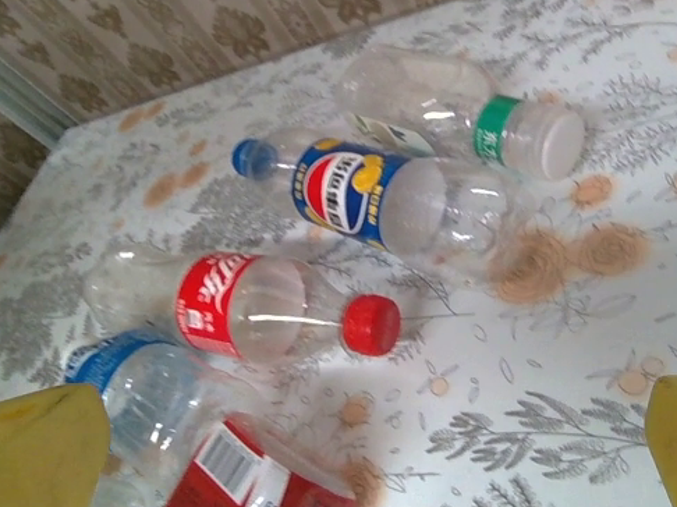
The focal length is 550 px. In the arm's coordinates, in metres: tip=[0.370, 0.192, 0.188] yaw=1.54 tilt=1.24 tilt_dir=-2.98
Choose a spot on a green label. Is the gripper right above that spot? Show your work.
Green label: pixel (495, 116)
Going straight down, the gripper lands: below the image
Offset right in the image ~ 0.016 m
Offset up in the image ~ 0.199 m
Image right, in the arm's axes = (cos(yaw), sin(yaw)) = (cos(1.54), sin(1.54)) = (0.031, 1.000)
Image up, in the arm's axes = (-sin(yaw), cos(yaw)) = (-1.000, 0.031)
Move = offset right * image right + offset up * image up = 0.016 * (0.031, 1.000) + 0.199 * (-1.000, 0.031) = (-0.199, 0.022) m
Target = tip + move = (0.370, 0.192) + (-0.199, 0.022) = (0.171, 0.214) m
Length of the move = sqrt((-0.199)**2 + 0.022**2) = 0.200 m
Lined up (within 0.02 m)? 0.200 >= 0.02, so no
